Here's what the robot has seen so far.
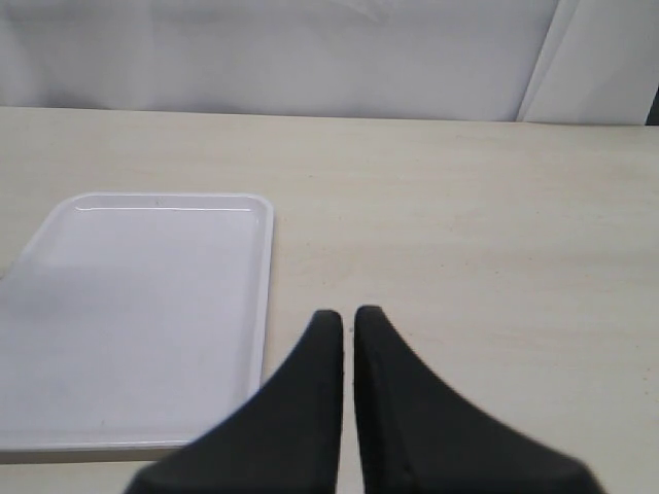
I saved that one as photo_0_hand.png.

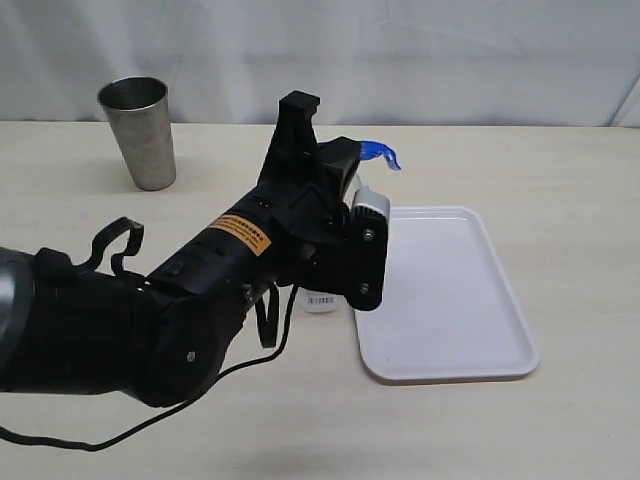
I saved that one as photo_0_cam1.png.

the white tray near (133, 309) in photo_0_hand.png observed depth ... 0.387 metres
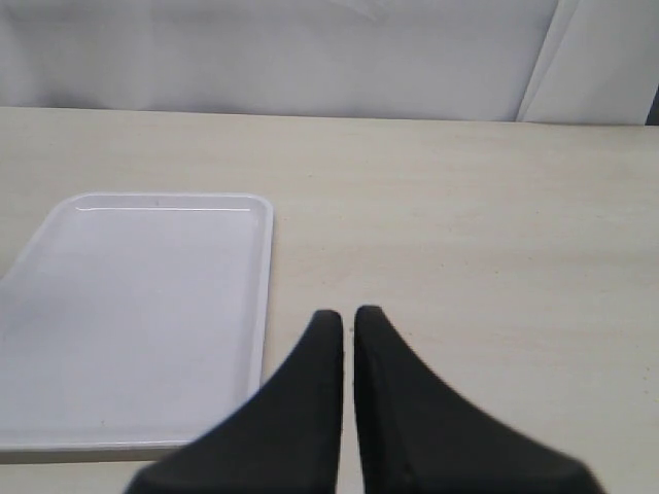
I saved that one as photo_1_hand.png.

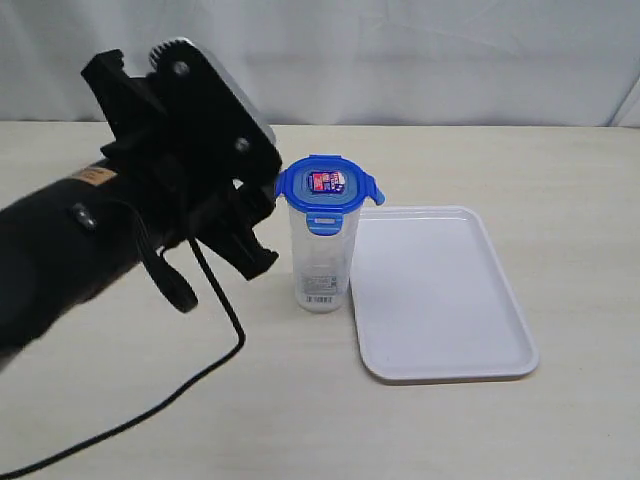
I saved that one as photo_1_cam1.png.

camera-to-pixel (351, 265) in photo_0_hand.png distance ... 0.437 metres
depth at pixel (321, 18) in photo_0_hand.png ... 0.616 metres
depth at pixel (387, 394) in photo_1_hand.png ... 0.077 metres
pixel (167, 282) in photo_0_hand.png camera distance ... 0.413 metres
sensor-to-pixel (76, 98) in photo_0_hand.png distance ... 0.701 metres
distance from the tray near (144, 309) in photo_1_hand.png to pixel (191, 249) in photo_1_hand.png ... 0.078 metres
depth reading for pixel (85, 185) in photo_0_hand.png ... 0.535 metres
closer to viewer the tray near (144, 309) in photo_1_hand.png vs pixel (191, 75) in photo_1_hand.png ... the tray near (144, 309) in photo_1_hand.png
